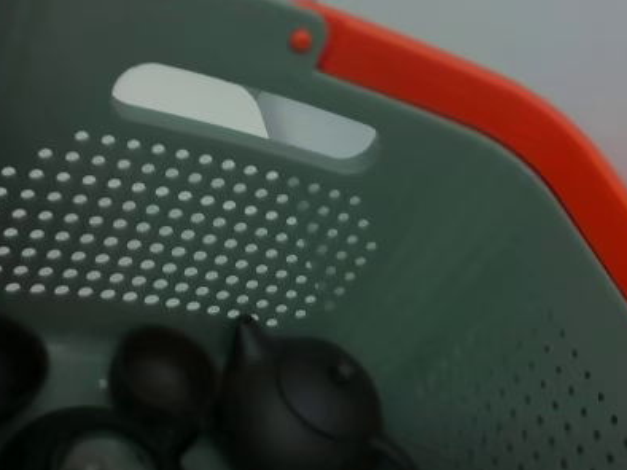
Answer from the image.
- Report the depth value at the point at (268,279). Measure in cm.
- ~43.0 centimeters
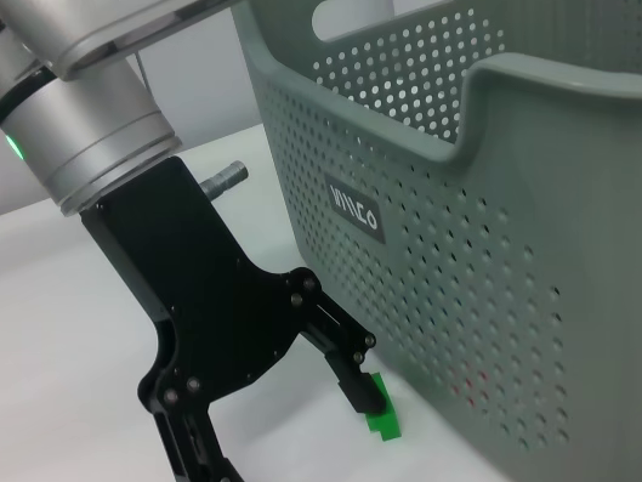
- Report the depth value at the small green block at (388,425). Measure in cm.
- ~34.7 centimeters
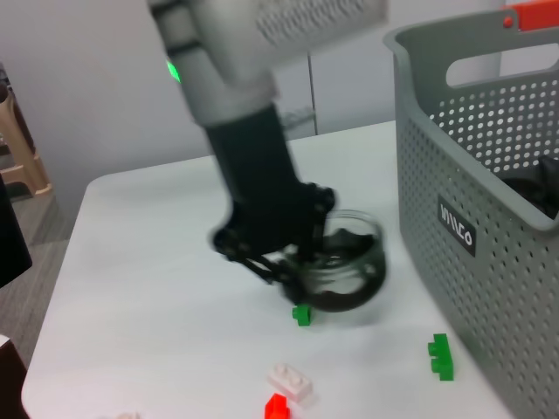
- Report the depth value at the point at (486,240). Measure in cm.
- ~31.3 centimeters
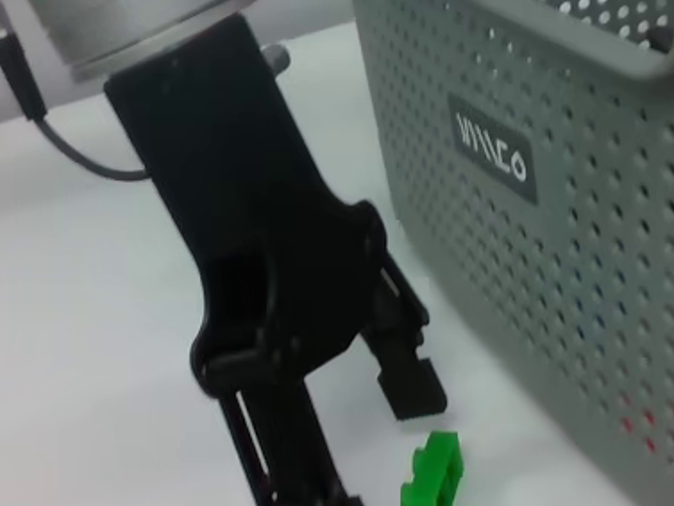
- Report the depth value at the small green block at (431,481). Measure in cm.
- ~34.0 centimeters
